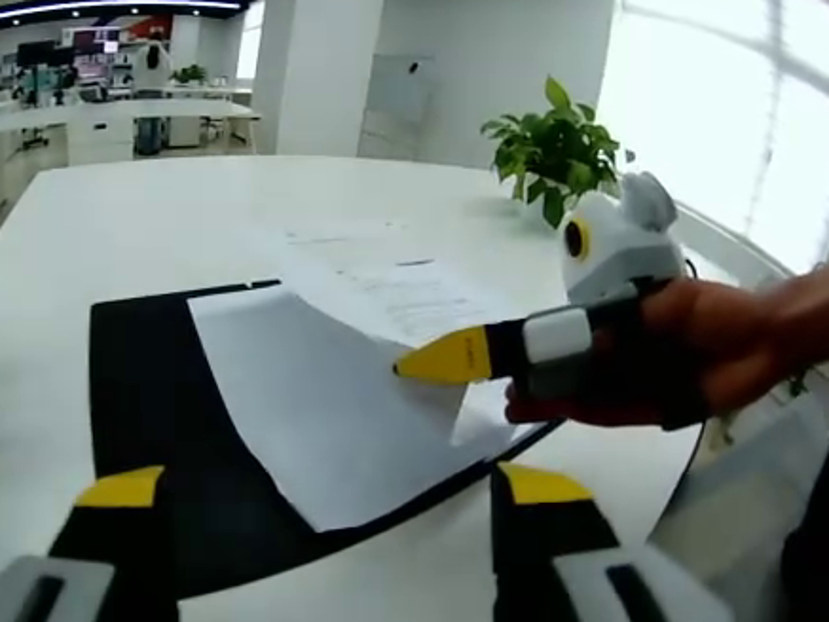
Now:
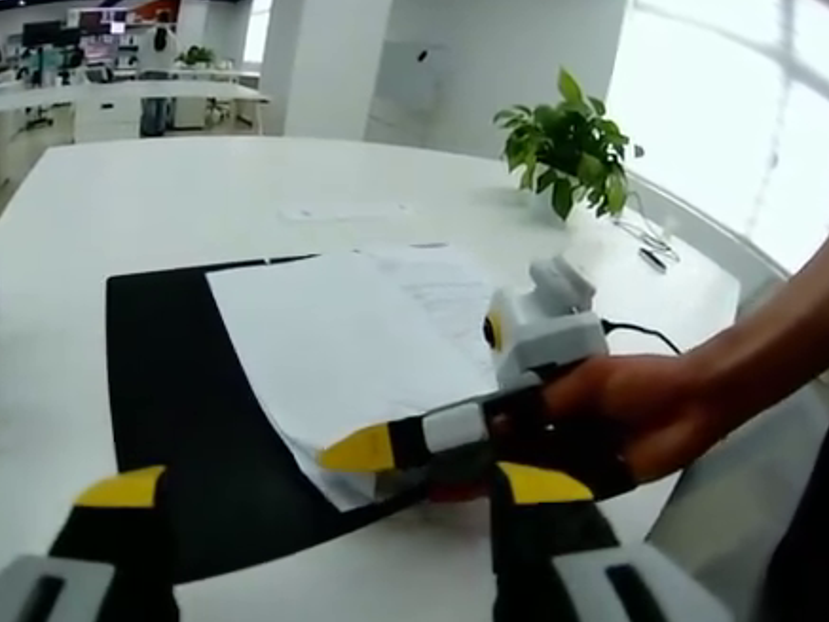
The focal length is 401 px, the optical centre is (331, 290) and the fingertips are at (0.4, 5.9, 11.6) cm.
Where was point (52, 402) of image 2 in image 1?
[36, 427]
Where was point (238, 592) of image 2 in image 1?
[235, 607]
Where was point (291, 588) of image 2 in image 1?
[288, 603]
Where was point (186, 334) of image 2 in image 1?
[168, 362]
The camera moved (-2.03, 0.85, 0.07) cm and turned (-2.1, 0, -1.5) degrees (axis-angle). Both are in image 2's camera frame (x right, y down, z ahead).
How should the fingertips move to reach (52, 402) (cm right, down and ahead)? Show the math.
Same point in image 1: (36, 427)
Lens distortion: too large to triangulate
Depth ≈ 23.7 cm
Right of the camera ≈ -20.8 cm
Down from the camera ≈ 8.4 cm
Offset = (right, down, depth) - fingertips = (-20.8, 8.4, 23.7) - (0.4, 5.9, 11.6) = (-21.2, 2.5, 12.1) cm
Would the fingertips close on that exact spot? no
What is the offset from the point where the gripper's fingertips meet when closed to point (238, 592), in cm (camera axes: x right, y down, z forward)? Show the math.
Same point in image 1: (235, 607)
Lens distortion: too large to triangulate
Depth ≈ 16.4 cm
Right of the camera ≈ -5.0 cm
Down from the camera ≈ 16.1 cm
Offset = (right, down, depth) - fingertips = (-5.0, 16.1, 16.4) - (0.4, 5.9, 11.6) = (-5.4, 10.2, 4.8) cm
Would the fingertips close on that exact spot? no
